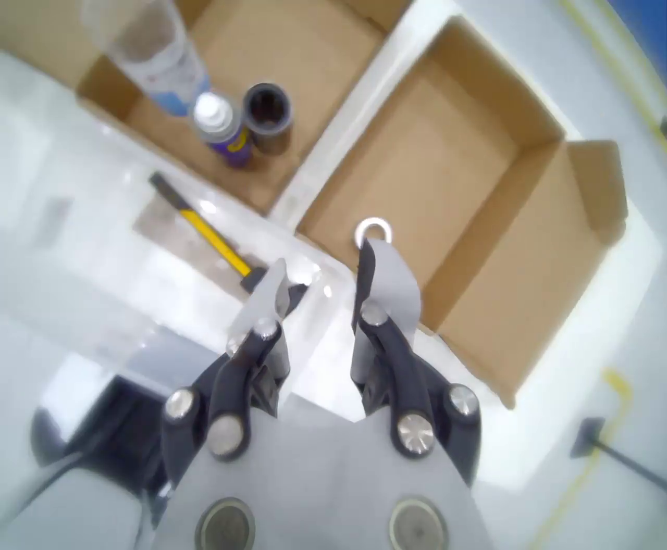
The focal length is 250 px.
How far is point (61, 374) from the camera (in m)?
0.318
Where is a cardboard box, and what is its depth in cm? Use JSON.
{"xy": [503, 216], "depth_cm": 31.7}
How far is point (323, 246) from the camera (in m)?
0.338
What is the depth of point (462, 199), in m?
0.359
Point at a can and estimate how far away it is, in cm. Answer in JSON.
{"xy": [216, 119], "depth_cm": 20.1}
